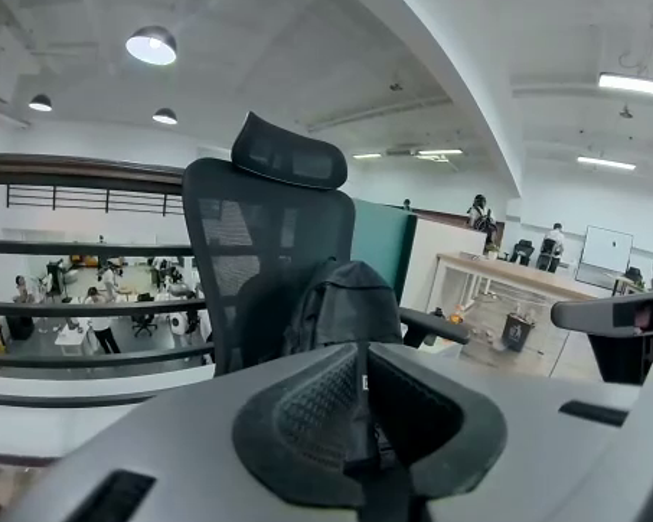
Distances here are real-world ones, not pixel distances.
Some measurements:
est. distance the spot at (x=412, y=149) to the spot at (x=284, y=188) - 571.1 centimetres
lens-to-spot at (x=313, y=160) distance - 59.3 centimetres
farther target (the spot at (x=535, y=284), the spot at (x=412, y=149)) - the spot at (x=412, y=149)
